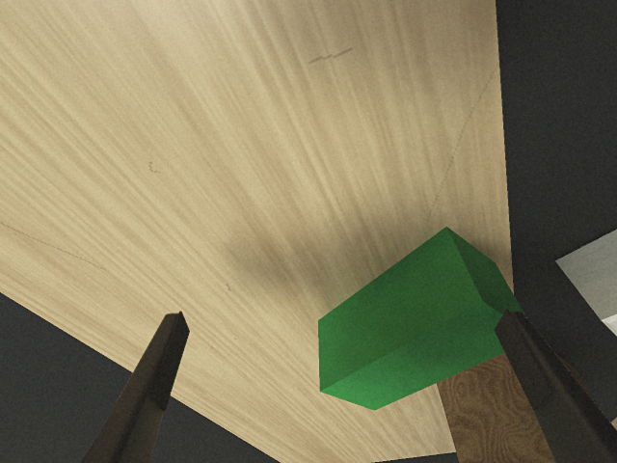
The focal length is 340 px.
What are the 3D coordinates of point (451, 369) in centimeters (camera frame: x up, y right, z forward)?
(-5.4, 5.6, 13.2)

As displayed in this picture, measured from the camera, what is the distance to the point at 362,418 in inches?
10.09

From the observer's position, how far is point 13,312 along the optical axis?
0.170 m

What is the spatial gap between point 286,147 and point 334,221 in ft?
0.116

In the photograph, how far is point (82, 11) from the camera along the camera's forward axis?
0.084 metres

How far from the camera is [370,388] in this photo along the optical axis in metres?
0.142

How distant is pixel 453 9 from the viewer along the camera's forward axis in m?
0.084

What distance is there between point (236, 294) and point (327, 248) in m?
0.051

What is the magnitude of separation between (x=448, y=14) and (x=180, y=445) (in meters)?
0.361

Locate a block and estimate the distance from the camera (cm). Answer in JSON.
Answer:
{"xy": [415, 324], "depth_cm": 12.0}

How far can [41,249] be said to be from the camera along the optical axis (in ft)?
0.455

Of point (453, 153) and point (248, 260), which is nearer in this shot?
point (453, 153)

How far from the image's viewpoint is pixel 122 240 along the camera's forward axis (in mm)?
135

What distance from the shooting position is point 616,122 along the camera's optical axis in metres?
0.104

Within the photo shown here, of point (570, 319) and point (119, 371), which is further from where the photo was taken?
point (119, 371)

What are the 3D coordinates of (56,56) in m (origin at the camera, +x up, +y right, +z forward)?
(0.047, -0.068, 0.091)

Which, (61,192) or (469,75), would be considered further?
(61,192)

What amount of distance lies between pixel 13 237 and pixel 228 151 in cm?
10.0

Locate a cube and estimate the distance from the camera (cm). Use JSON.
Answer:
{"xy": [494, 415], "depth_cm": 17.0}
